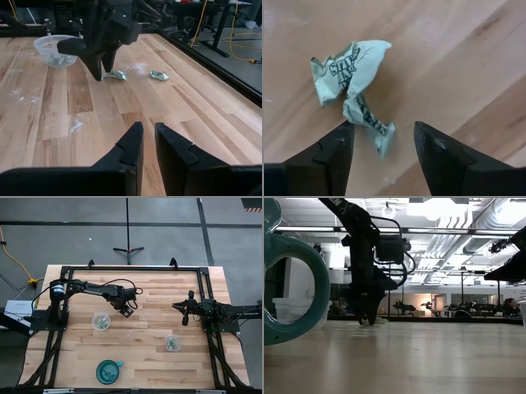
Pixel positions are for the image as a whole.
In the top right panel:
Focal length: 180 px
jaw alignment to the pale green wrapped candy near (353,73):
1.9 centimeters left and 3.7 centimeters up
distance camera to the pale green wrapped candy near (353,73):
9.0 centimeters
